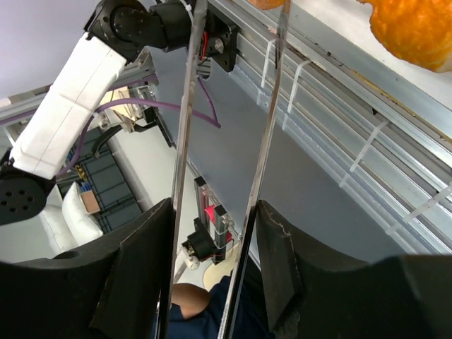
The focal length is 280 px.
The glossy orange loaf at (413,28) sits 13.2 cm from the gripper's fingertips.
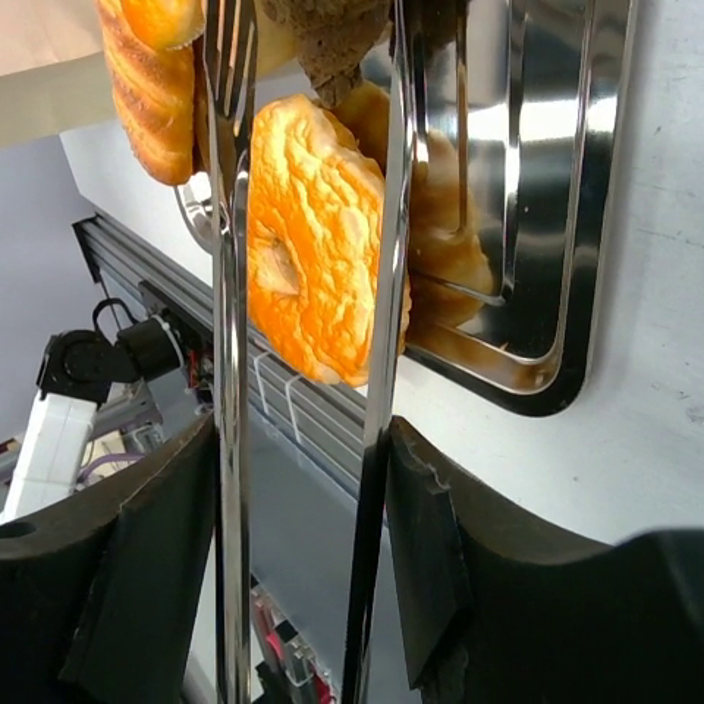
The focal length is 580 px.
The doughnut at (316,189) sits 12.9 cm from the gripper's fingertips.
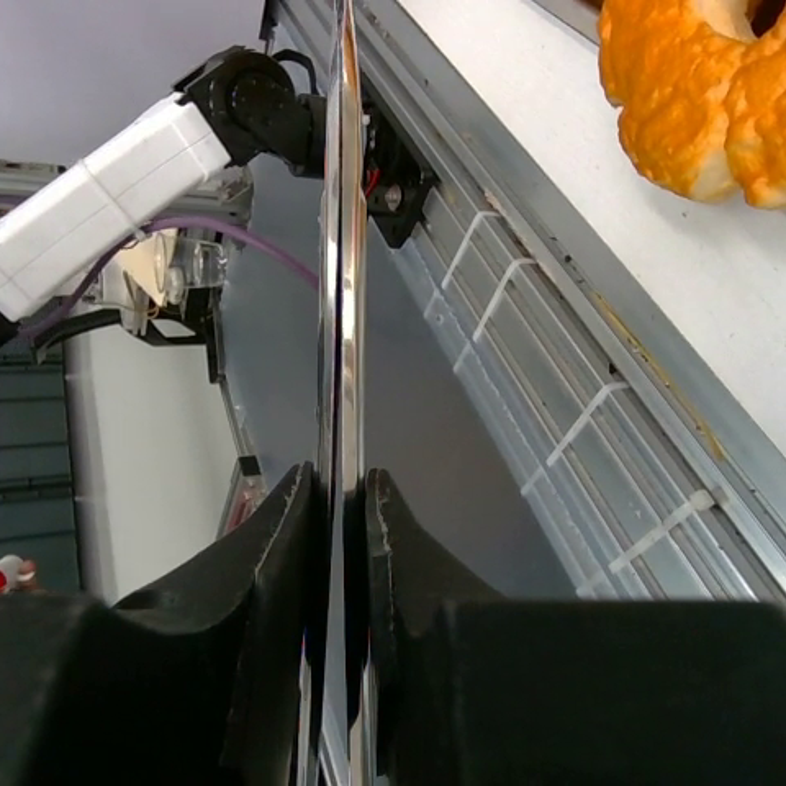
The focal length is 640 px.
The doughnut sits 17.3 cm from the gripper's fingertips.
